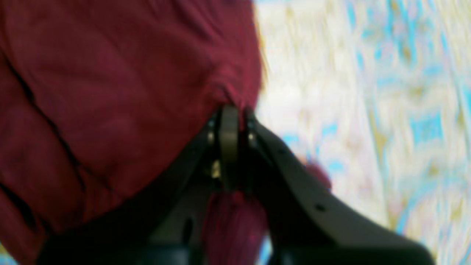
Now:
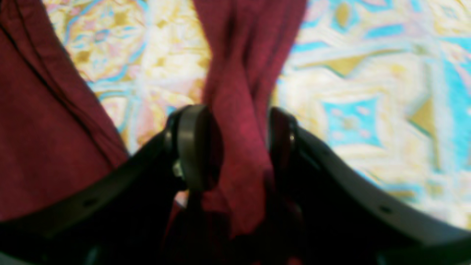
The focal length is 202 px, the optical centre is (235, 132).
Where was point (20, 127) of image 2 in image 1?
out of view
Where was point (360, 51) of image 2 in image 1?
out of view
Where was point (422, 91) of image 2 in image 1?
out of view
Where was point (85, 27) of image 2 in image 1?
out of view
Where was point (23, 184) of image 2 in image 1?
out of view
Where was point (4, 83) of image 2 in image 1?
out of view
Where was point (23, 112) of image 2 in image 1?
out of view
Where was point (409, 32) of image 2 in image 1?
out of view
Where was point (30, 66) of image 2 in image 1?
out of view
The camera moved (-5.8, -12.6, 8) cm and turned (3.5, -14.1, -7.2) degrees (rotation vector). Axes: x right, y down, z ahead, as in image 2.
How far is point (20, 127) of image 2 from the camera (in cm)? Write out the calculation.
In image 1: out of view, so can't triangulate
Estimated depth ≈ 14.0 cm
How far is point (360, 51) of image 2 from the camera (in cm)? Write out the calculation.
In image 1: out of view, so can't triangulate
Estimated depth ≈ 11.6 cm
